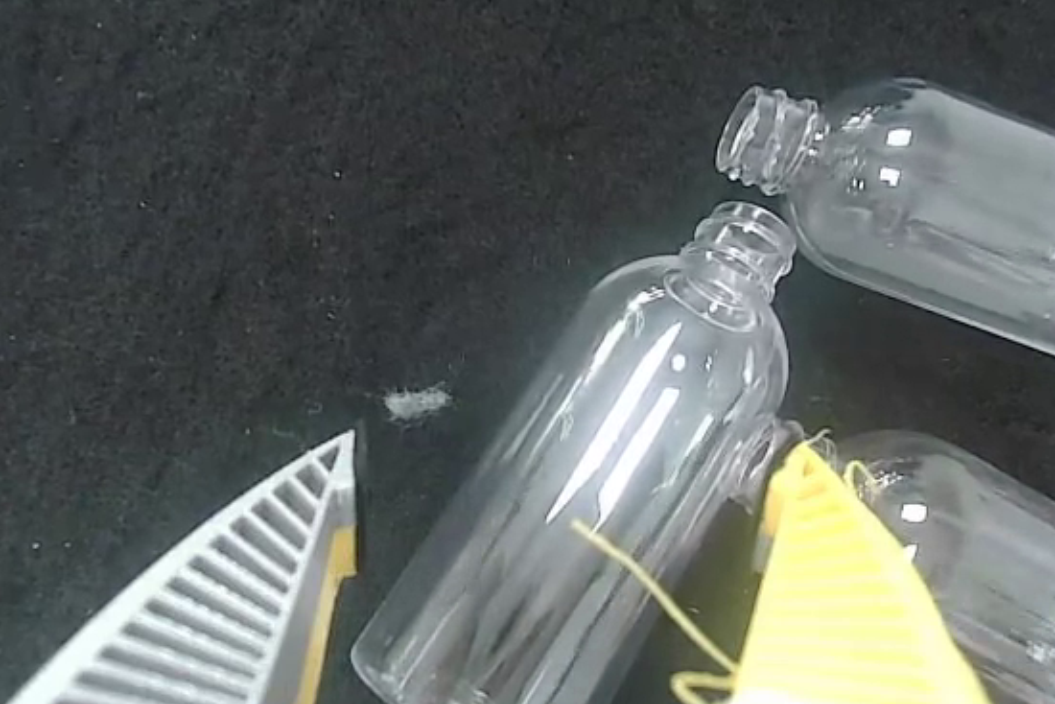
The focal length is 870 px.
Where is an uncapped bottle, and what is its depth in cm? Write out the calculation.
Pixel: (635, 369)
Edges: (509, 418), (701, 542)
Size in the image = √((701 - 509)² + (542 - 418)²) = 229 px
Actual size ≈ 3.9 cm
Distance from the camera = focal length × actual size / size in the image = 870 × 3.9 / 229 = 14.8 cm
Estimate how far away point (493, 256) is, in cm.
18.9
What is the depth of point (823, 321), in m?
0.196
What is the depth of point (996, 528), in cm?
15.8
